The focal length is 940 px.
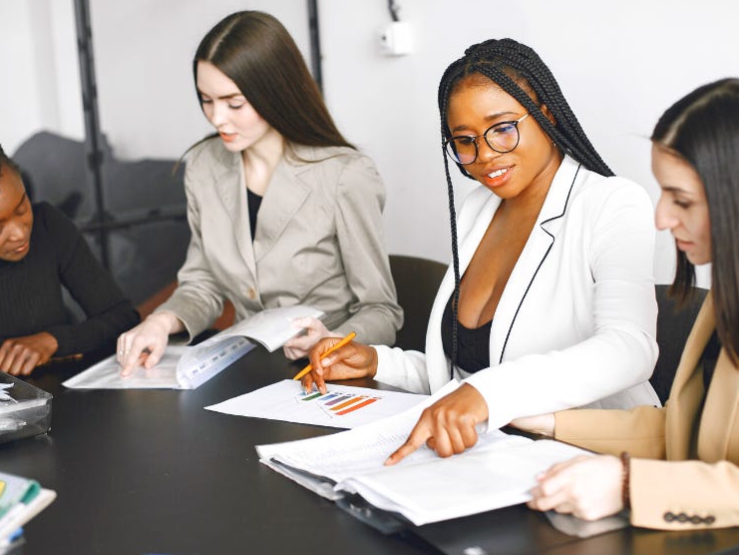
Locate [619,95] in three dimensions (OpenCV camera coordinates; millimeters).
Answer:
(670, -487, 2517)

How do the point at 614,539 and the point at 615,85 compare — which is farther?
the point at 615,85

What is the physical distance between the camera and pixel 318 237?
242 cm

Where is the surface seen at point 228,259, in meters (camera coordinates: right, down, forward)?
(-0.37, -0.05, 2.46)

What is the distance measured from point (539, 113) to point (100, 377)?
1.03 metres

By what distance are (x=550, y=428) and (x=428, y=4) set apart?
2.10m

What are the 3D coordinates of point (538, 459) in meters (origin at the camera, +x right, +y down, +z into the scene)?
(0.22, 0.24, 1.23)

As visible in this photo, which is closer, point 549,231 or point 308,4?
point 549,231

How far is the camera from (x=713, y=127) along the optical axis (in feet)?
3.70

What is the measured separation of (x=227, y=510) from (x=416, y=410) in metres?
0.34

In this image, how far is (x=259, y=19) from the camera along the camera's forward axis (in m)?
2.32

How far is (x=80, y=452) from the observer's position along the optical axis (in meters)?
1.50

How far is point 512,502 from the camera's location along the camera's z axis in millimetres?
1104

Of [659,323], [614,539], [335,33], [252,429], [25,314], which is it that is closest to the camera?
[614,539]

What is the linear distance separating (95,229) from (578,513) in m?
2.97

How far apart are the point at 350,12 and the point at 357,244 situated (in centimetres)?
147

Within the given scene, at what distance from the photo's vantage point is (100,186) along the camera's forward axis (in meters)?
3.71

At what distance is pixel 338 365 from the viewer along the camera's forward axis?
5.87ft

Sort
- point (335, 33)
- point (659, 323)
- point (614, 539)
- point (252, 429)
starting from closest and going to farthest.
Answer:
point (614, 539)
point (252, 429)
point (659, 323)
point (335, 33)

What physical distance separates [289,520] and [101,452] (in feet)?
1.51

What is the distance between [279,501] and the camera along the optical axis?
122 centimetres

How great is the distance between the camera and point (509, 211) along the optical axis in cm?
191

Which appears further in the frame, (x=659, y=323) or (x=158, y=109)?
(x=158, y=109)
